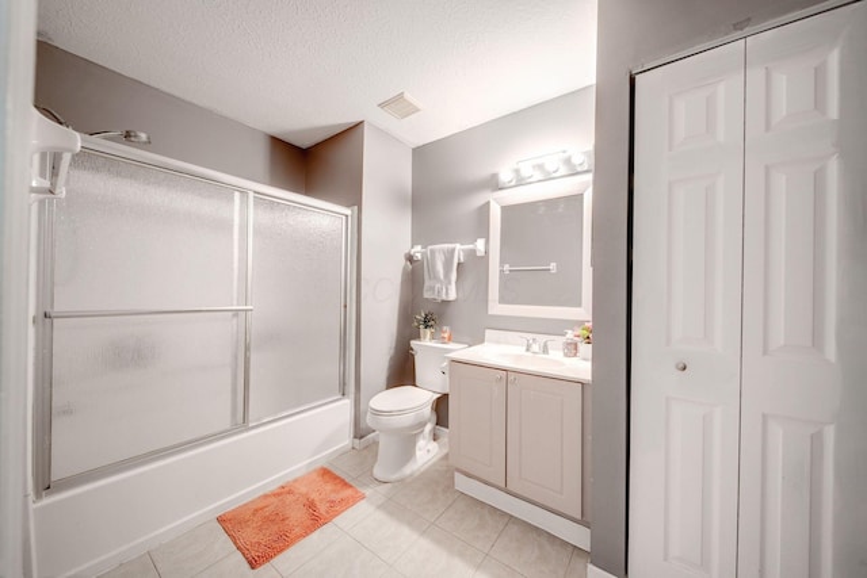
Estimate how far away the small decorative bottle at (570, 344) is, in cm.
177.7
